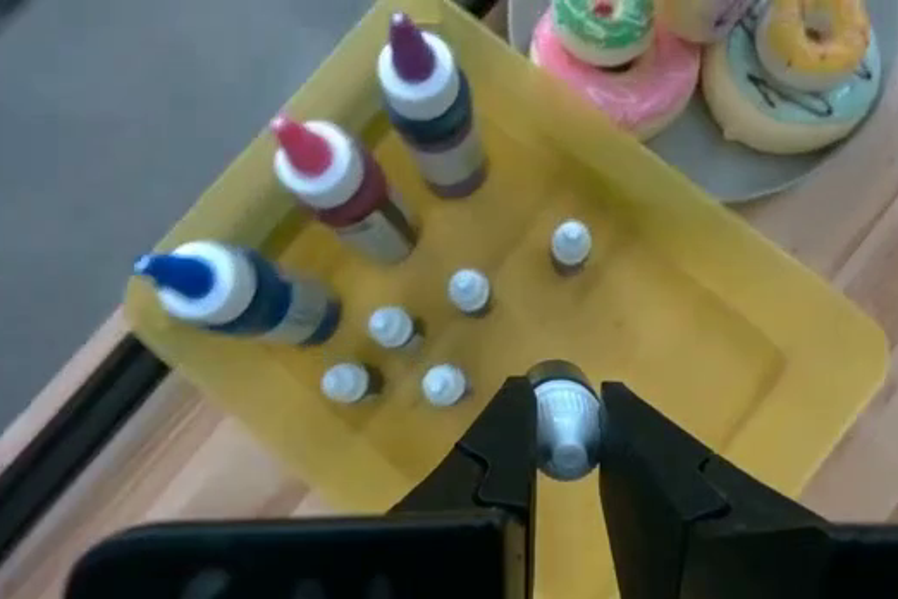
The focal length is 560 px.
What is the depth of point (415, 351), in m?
0.278
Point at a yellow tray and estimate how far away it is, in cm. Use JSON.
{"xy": [692, 317], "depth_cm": 27.7}
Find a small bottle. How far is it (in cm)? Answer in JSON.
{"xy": [226, 291], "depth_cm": 18.8}
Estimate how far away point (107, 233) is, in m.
1.157
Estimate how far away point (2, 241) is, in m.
1.160
